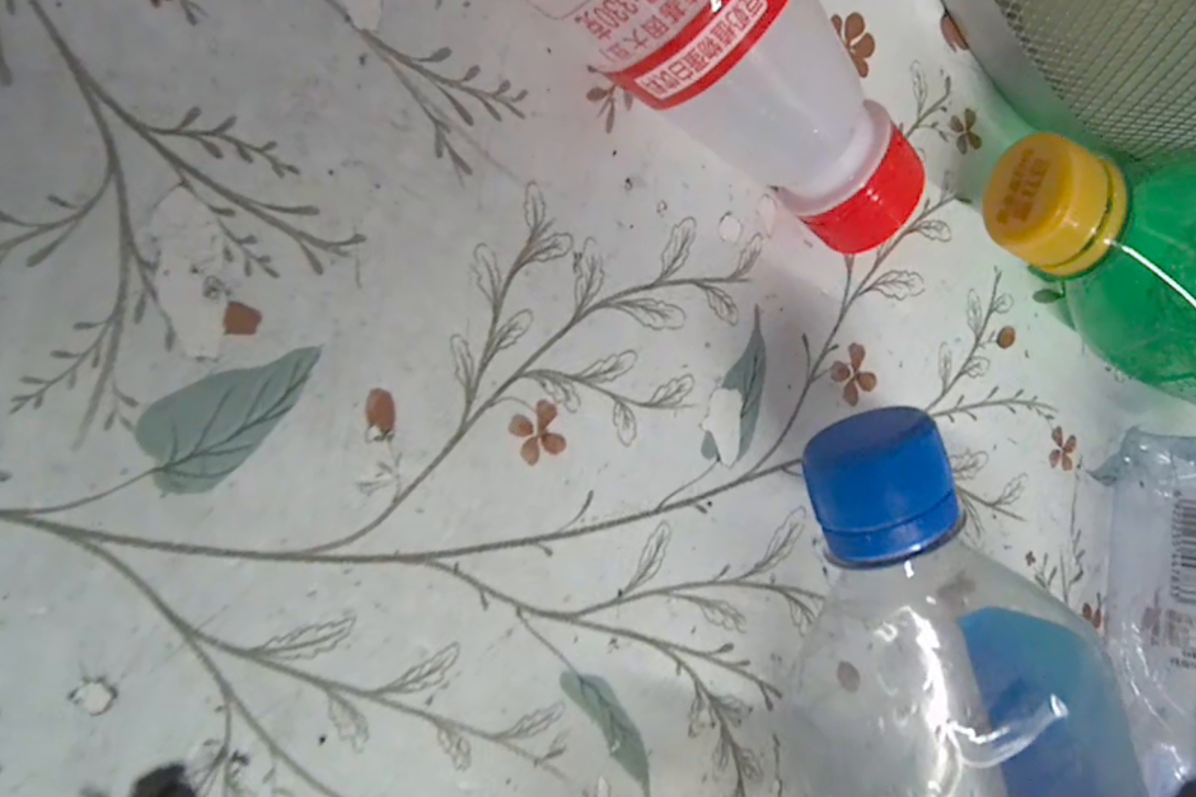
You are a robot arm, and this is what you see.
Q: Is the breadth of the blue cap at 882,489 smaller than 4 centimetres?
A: yep
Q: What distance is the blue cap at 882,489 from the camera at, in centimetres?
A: 20.4
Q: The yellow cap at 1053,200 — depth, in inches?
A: 9.5
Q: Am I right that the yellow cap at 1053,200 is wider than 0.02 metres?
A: yep
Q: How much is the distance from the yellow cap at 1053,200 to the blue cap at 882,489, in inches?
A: 3.3
